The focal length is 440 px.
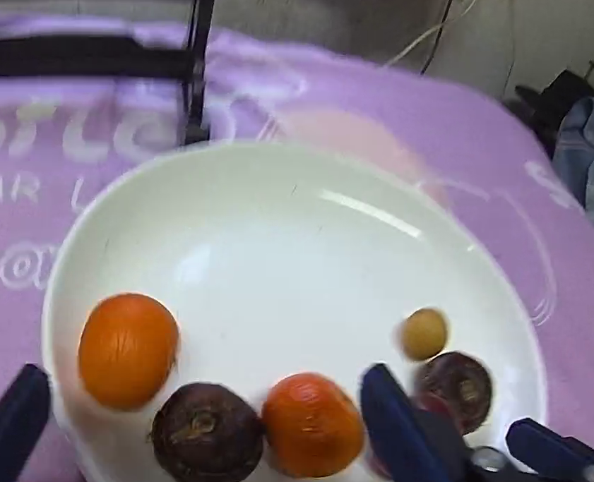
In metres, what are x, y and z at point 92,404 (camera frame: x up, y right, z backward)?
(-0.060, -0.073, -0.138)

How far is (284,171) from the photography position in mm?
275

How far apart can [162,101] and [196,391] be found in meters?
0.252

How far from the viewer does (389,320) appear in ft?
0.783

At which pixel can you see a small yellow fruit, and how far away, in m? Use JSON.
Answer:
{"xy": [424, 332], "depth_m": 0.214}

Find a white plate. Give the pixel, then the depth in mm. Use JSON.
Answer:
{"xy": [281, 214], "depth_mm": 265}

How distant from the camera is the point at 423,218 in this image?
0.282m

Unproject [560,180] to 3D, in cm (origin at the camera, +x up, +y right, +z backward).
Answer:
(7.6, 33.6, -47.0)

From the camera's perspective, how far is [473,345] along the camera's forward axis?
0.240m

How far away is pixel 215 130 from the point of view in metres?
0.324

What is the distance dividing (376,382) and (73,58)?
306mm

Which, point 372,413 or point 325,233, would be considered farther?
point 325,233

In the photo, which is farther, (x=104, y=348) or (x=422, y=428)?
(x=104, y=348)

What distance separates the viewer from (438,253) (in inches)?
10.79

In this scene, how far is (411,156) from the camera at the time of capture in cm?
35.8

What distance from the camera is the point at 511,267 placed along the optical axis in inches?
12.10

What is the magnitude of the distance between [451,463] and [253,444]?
0.090 meters

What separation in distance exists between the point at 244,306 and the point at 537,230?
0.945ft

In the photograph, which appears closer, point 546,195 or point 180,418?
point 180,418
